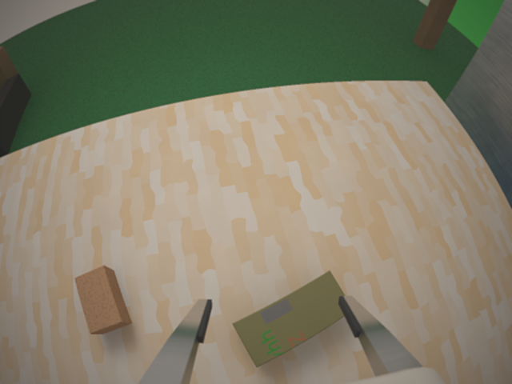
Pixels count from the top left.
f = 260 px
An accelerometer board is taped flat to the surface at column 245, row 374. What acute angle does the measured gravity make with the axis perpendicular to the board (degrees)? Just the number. 0
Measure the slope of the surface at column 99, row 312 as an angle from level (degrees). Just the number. 0
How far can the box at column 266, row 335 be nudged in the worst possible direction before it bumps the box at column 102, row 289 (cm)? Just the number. 9
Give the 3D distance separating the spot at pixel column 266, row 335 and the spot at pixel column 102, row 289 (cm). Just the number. 14
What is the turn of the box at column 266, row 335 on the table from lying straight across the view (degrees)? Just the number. 28
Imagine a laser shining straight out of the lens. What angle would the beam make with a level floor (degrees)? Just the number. 61
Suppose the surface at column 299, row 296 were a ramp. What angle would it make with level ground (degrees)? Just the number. 0
